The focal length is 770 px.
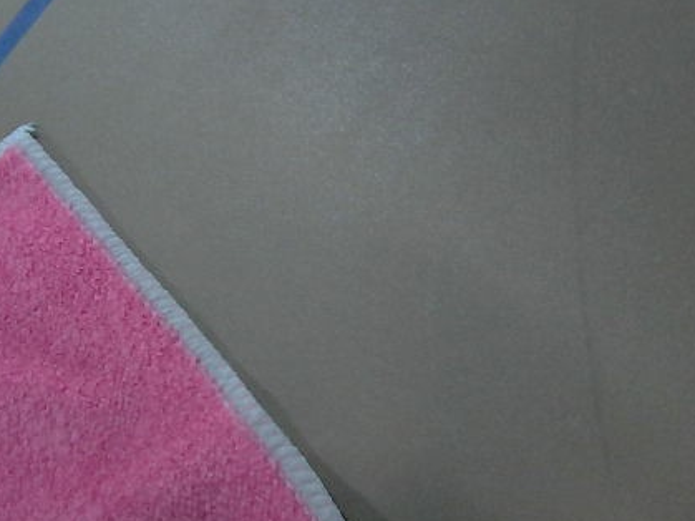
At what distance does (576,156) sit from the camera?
198mm

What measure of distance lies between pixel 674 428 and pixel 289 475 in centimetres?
9.0

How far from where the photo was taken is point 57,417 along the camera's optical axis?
216 mm

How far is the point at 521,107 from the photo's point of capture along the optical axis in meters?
0.207

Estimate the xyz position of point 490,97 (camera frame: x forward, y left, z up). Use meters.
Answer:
(0.210, -0.038, 0.043)

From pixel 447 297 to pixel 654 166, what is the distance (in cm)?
5.8

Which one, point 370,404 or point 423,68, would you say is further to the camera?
point 423,68

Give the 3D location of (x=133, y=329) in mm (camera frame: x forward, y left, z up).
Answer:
(220, 63, -20)

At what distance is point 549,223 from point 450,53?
0.057 metres

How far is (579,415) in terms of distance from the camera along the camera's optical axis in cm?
17.9

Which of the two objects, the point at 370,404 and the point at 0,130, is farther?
the point at 0,130

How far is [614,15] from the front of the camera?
0.206 metres

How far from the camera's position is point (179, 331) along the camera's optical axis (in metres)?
0.215

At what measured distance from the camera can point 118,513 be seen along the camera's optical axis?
0.656ft

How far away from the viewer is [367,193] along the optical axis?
21.3 cm

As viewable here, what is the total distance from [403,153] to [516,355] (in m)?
0.064

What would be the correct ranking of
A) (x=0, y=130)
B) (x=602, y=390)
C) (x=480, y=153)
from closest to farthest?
(x=602, y=390), (x=480, y=153), (x=0, y=130)

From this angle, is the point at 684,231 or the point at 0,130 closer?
the point at 684,231

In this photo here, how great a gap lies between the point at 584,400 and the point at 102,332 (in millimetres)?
135

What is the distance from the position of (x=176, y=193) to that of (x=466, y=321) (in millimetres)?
98

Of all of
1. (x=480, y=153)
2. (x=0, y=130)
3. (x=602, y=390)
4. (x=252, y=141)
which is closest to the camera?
(x=602, y=390)

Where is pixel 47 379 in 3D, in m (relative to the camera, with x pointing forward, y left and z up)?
(0.221, 0.090, -0.035)

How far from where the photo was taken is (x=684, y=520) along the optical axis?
0.166 m
